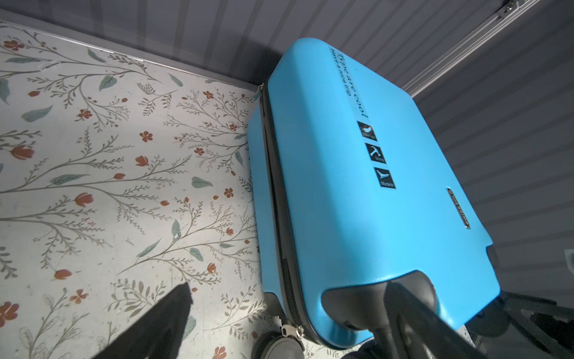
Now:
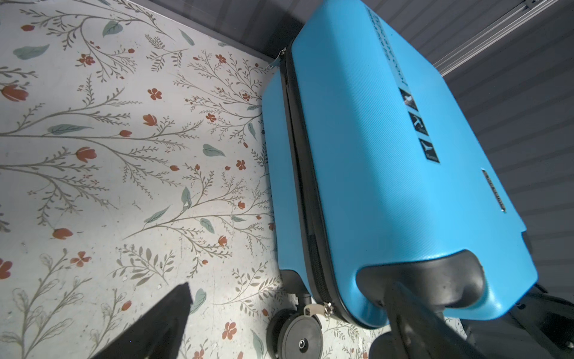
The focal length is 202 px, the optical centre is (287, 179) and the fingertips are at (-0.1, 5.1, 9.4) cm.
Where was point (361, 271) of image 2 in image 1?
[325, 293]
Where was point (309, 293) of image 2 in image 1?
[285, 315]
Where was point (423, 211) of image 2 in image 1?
[373, 237]
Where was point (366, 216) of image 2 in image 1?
[327, 242]
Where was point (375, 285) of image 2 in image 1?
[337, 307]
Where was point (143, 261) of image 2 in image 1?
[136, 293]
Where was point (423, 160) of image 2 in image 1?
[377, 188]
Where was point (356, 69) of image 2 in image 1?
[318, 107]
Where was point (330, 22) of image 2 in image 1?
[297, 66]
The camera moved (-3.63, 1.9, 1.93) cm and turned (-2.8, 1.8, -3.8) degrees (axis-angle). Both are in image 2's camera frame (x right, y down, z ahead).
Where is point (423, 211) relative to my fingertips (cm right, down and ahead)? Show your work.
In image 1: (373, 237)
Lens distortion: small
With the camera's turn undone = (373, 237) rotated by (2.8, -1.8, 3.8) degrees = (361, 231)
Shift in x = 361 - 423 = -62 px
Pixels from centre = 361 - 287 = 74 px
Depth = (focal length * move right - pixels from centre * move ahead) / shift = (202 * (-3.63) - 74 * 1.93) / (-62) = (-733.26 - 142.82) / (-62) = -876.08 / (-62) = 14.1 cm
Right of the camera = (x - centre x) * depth / focal length = (423 - 287) * 14.1 / 202 = 9.5 cm
Down from the camera = (y - centre y) * depth / focal length = (211 - 179) * 14.1 / 202 = 2.2 cm
Offset = (right, down, depth) - fingertips = (9.5, 2.2, 14.1) - (-0.1, 5.1, 9.4) = (9.6, -2.9, 4.7) cm
Between the fingers? no
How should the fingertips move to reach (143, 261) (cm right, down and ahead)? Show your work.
In image 1: (136, 293)
Lens distortion: small
With the camera's turn undone = (136, 293) rotated by (2.8, -1.8, 3.8) degrees = (123, 273)
Shift in x = 123 - 143 = -20 px
Pixels from centre = 123 - 287 = -164 px
Depth = (focal length * move right - pixels from centre * move ahead) / shift = (202 * (-3.63) - (-164) * 1.93) / (-20) = (-733.26 - (-316.52)) / (-20) = -416.74 / (-20) = 20.8 cm
Right of the camera ~ -14.9 cm
Down from the camera ~ 7.9 cm
Offset = (right, down, depth) - fingertips = (-14.9, 7.9, 20.8) - (-0.1, 5.1, 9.4) = (-14.8, 2.8, 11.4) cm
Between the fingers? no
